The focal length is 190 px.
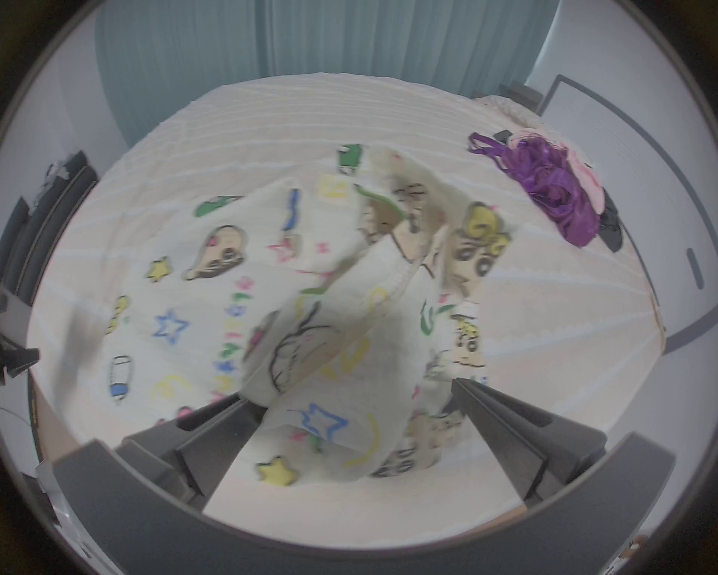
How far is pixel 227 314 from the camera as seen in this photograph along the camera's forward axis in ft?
0.333

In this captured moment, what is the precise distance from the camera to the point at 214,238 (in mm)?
118

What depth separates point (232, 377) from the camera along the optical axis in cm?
8.8

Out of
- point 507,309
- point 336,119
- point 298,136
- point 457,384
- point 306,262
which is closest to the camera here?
point 457,384

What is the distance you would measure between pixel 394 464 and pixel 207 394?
0.344ft

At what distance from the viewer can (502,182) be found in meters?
0.264

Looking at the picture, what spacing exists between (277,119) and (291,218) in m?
0.364

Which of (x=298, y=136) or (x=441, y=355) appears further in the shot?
(x=298, y=136)

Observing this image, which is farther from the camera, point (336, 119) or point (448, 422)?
point (336, 119)

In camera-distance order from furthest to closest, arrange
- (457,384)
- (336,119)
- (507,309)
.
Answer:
1. (336,119)
2. (507,309)
3. (457,384)

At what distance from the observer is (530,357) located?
0.460 feet

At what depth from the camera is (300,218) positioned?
124mm

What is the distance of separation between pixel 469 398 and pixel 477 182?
1.012 feet

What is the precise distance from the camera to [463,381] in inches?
3.22

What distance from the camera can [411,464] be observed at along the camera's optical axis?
0.080 m

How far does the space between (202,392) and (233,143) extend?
1.228ft

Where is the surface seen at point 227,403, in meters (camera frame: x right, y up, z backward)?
(-0.053, -0.046, -0.062)

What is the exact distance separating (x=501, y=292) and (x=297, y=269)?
0.619 ft

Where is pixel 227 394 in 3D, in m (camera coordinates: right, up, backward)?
(-0.069, -0.056, -0.082)

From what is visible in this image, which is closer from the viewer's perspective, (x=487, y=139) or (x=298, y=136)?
(x=298, y=136)

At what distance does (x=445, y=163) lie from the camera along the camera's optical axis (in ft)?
0.854

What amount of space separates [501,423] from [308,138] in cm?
38.0

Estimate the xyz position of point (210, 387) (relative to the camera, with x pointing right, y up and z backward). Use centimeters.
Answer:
(-7.8, -5.2, -8.0)
